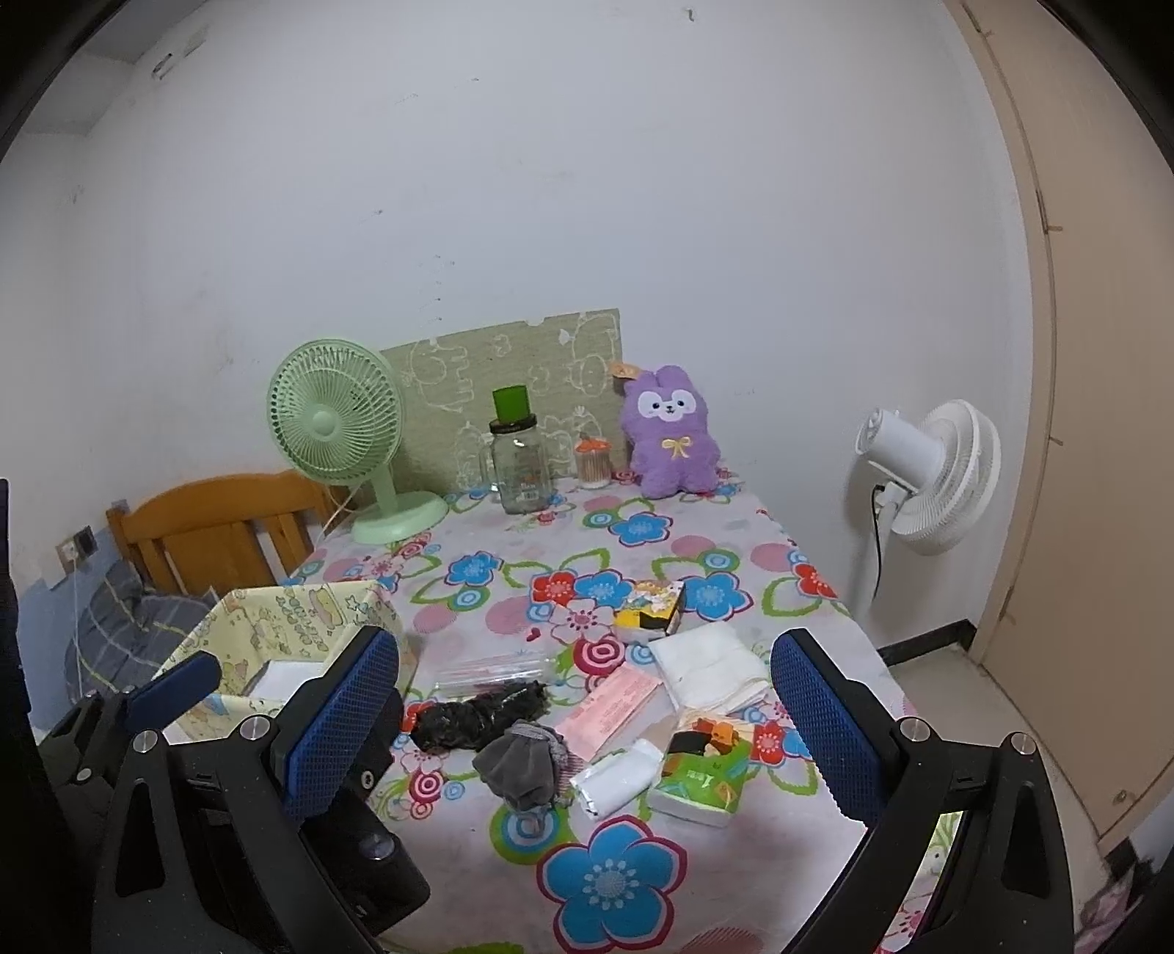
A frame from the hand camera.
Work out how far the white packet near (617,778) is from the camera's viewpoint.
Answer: 24.6 centimeters.
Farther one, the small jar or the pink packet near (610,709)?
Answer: The small jar.
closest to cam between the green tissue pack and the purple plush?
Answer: The green tissue pack.
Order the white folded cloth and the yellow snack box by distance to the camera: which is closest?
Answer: The white folded cloth.
